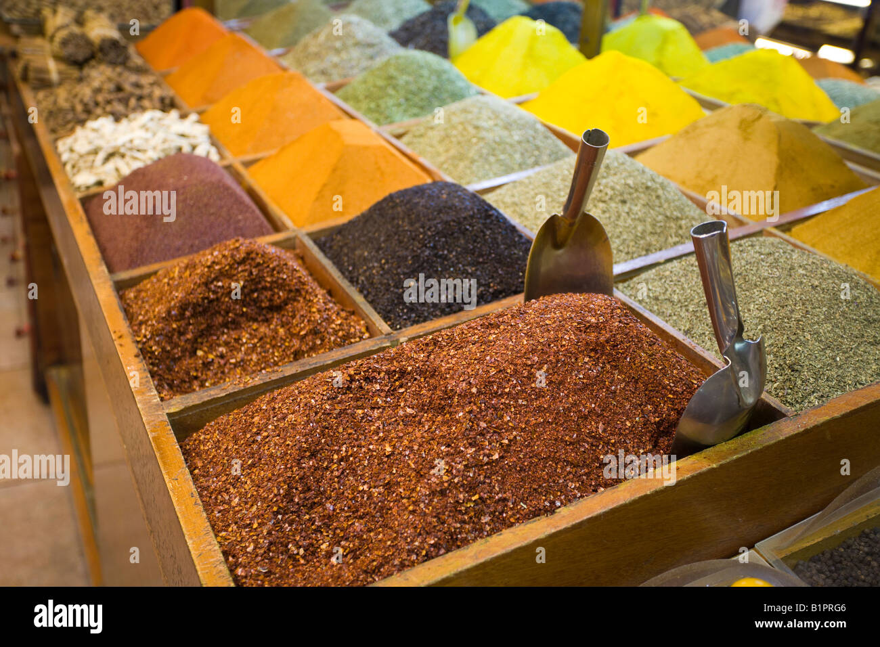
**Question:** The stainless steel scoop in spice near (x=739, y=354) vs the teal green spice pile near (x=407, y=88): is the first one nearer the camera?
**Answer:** Yes

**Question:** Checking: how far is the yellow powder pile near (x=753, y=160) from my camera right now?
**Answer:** That's 153.6 cm.

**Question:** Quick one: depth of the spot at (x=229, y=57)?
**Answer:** It's about 204.7 cm away.

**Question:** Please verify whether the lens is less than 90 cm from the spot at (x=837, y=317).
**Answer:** No

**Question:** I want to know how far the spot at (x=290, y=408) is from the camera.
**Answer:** Looks like 109.0 cm.

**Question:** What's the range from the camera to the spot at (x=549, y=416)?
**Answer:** About 107.1 cm from the camera.

